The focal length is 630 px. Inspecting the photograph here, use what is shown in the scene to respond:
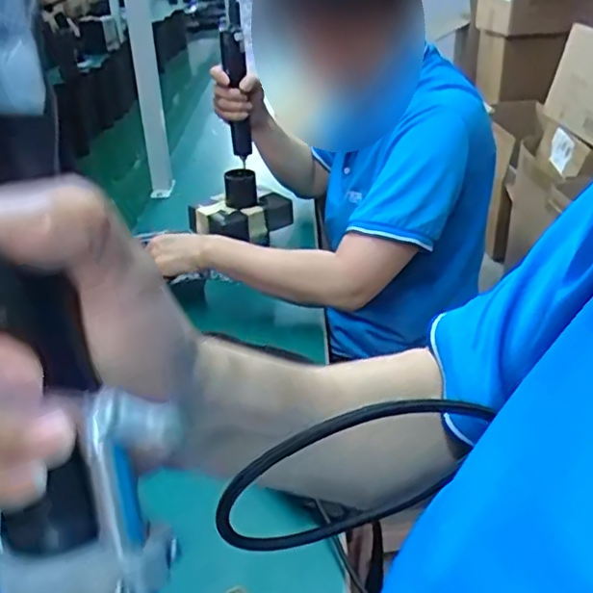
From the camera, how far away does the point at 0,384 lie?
6.44 inches

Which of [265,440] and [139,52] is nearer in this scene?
[265,440]

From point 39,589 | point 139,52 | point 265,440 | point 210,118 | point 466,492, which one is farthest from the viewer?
point 210,118

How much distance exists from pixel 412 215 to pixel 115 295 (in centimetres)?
68.9

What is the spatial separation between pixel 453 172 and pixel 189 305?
16.98 inches

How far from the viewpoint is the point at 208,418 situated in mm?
234

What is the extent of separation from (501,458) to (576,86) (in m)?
2.047

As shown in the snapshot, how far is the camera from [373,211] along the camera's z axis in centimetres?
84.2

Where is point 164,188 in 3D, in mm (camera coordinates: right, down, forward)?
(-286, -234, 1365)

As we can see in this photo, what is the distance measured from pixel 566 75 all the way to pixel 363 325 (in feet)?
4.654

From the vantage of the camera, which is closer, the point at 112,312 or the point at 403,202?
the point at 112,312

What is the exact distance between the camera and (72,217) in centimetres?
16.4

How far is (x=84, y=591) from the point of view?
0.177 m

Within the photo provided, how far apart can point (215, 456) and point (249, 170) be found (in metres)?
0.874

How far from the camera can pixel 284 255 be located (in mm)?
873

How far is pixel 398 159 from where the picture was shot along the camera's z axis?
83.8 centimetres

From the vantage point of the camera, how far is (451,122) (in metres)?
0.816

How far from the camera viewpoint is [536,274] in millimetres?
279

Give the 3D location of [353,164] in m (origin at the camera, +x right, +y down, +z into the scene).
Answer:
(0.092, -0.212, 1.011)

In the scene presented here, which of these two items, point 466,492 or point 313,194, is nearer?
point 466,492

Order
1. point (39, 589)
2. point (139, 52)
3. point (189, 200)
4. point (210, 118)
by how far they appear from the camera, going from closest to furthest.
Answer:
point (39, 589), point (139, 52), point (189, 200), point (210, 118)

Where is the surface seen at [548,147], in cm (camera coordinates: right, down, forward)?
(82.5, -48.8, 207.2)

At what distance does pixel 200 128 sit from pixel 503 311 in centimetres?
158.2
